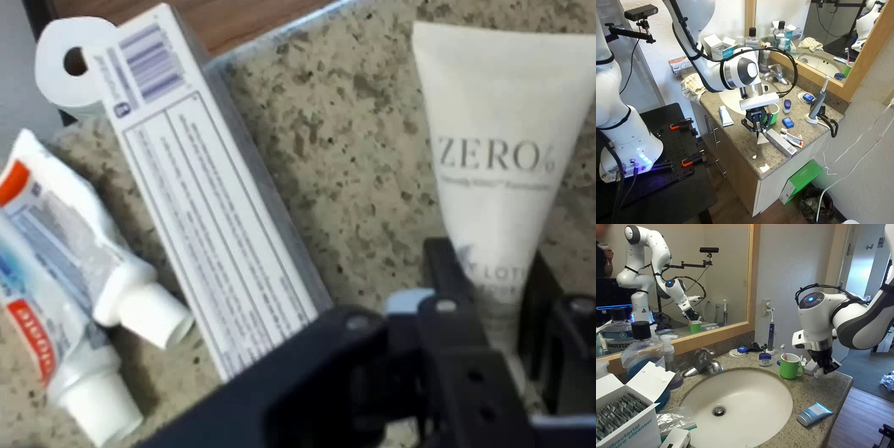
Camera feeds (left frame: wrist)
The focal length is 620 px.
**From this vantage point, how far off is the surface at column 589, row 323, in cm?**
11.7 centimetres

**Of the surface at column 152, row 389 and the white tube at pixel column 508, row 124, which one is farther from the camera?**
the surface at column 152, row 389

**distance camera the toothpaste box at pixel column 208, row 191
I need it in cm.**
20.0 centimetres

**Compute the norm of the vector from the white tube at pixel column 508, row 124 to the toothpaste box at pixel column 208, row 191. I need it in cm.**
9.9 centimetres

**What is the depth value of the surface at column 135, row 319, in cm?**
21.2 centimetres

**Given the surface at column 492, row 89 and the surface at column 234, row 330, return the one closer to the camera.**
the surface at column 492, row 89

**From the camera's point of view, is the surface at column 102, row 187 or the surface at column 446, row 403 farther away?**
the surface at column 102, row 187

